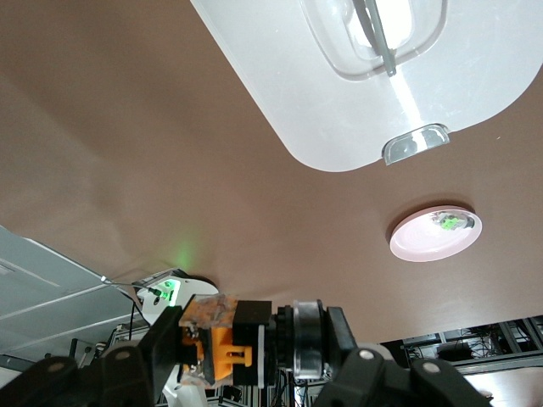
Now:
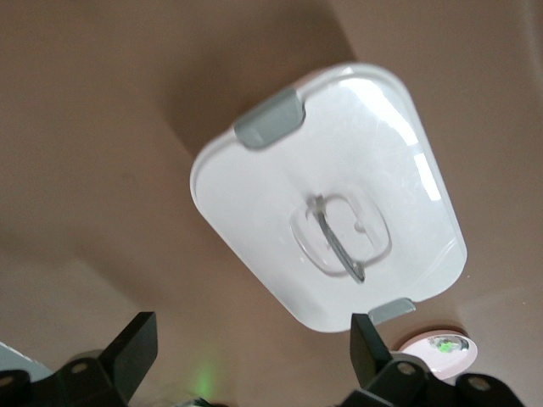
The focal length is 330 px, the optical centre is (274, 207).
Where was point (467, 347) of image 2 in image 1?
[471, 225]
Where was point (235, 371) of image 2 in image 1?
[216, 242]
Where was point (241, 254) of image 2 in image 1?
[212, 25]
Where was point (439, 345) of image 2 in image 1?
[442, 221]
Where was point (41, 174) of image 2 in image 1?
out of view
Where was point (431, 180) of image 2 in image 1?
out of view
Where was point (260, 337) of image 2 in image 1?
[243, 202]
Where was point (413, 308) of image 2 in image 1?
[445, 141]
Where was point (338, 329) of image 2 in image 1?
[342, 169]
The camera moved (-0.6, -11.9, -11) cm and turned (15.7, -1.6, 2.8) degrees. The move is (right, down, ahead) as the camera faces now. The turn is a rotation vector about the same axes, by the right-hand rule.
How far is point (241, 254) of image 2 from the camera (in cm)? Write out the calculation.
Same point in image 1: (212, 25)
Lens distortion: small
With the camera's turn undone = (212, 25) rotated by (-15.7, 1.6, -2.8) degrees = (221, 133)
Parallax in y = 133 - 254 = -121 px
Pixels from centre = 133 - 207 = -74 px
Depth = (focal length * move down - pixels from centre * move ahead) / parallax = (330 * (-11.9) - (-74) * (-11)) / (-121) = (-3927 - 814) / (-121) = -4741 / (-121) = 39.2 cm
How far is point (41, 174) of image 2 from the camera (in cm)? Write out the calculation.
Same point in image 1: out of view, so can't triangulate
Estimated depth ~ 48.6 cm
